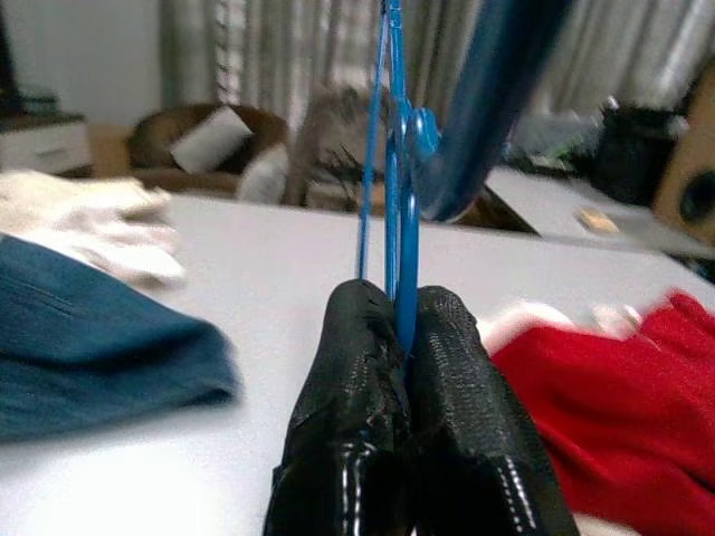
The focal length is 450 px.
Q1. how far away is the surface at (257, 332) from the surface at (46, 317)
A1. 16.8 centimeters

Q2. how far away is the surface at (257, 332) from the camera in this shot
A2. 42.4 centimeters

Q3. Which has the larger depth value, the surface at (469, 390) or the surface at (349, 292)?
A3. The surface at (349, 292)

